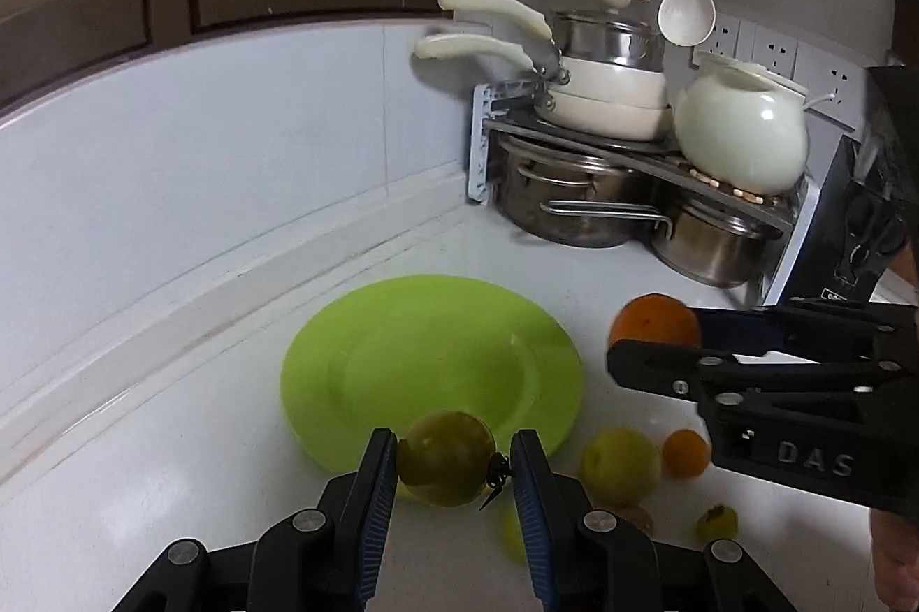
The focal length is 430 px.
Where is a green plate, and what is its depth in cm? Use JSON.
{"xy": [389, 361], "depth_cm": 33.0}
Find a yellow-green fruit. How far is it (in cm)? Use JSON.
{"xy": [620, 464], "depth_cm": 22.0}
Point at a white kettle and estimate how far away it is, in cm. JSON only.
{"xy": [742, 141], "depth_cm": 30.7}
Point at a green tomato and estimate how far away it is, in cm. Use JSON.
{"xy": [446, 457], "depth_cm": 11.0}
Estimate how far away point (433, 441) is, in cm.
11.2
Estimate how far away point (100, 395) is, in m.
0.27
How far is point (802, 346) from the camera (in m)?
0.13
